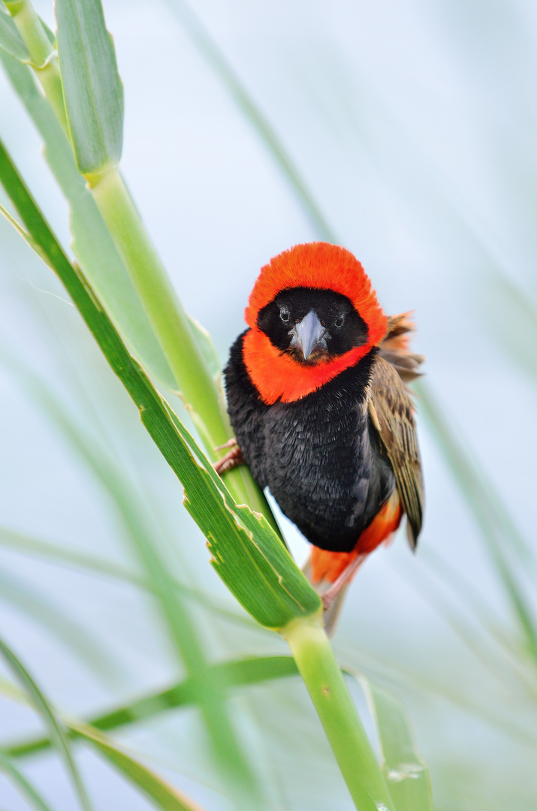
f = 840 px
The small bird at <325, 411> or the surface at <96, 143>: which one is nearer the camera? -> Of the surface at <96, 143> and the small bird at <325, 411>, the one nearer the lens is the surface at <96, 143>.
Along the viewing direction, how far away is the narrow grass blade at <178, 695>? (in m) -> The z-distance from the camera to the narrow grass blade at <178, 695> is 0.189 m.
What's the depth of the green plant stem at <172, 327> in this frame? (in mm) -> The distance between the lens and the green plant stem at <172, 327> is 183 mm.
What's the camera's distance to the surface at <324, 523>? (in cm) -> Looking through the camera, the surface at <324, 523> is about 24.7 cm away.
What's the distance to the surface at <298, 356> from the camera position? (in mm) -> Measured from the camera, the surface at <298, 356> is 241 mm away.
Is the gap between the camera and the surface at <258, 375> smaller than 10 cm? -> No
